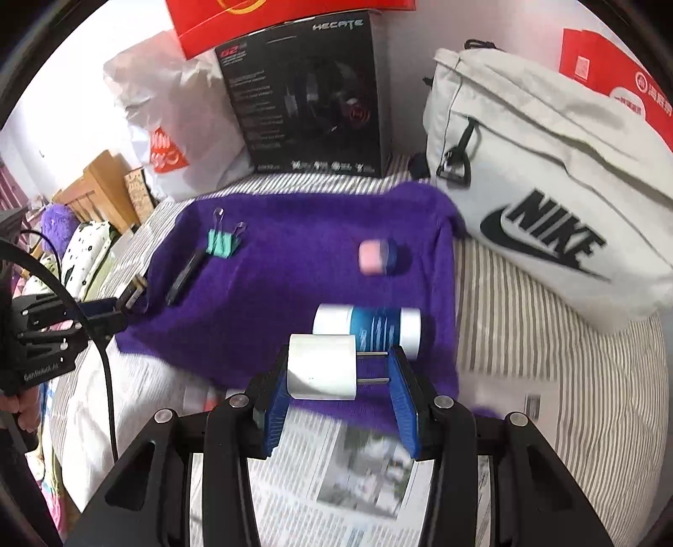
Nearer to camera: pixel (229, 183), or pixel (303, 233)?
Pretty sure it's pixel (303, 233).

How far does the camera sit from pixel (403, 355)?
Estimated at 4.2 in.

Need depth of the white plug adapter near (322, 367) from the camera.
Maybe 3.9 in.

